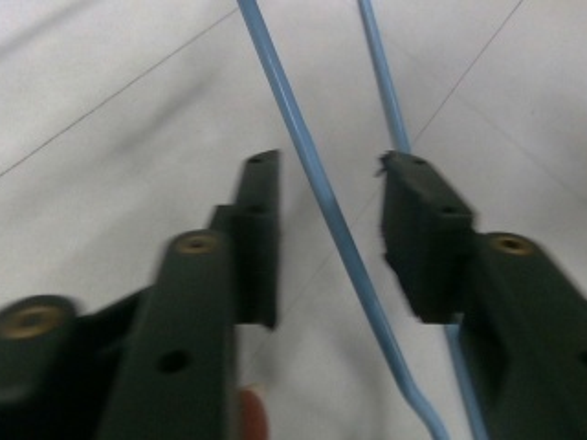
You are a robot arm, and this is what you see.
### Tell me the distance from the viewpoint to point (x=485, y=164).
Roughly 17.3 centimetres

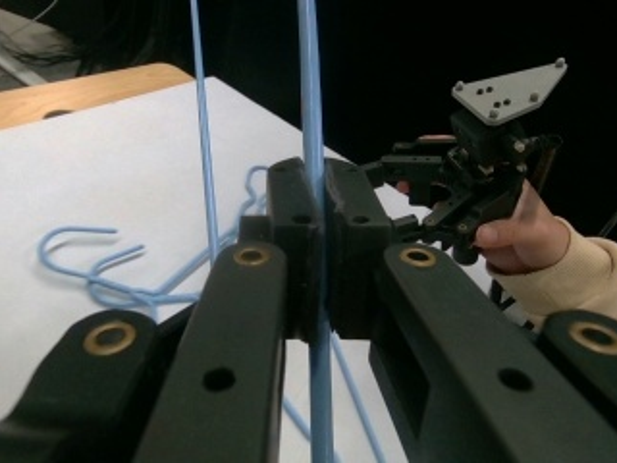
### Tell me the distance from the viewpoint to point (x=37, y=234).
Roughly 33.3 centimetres

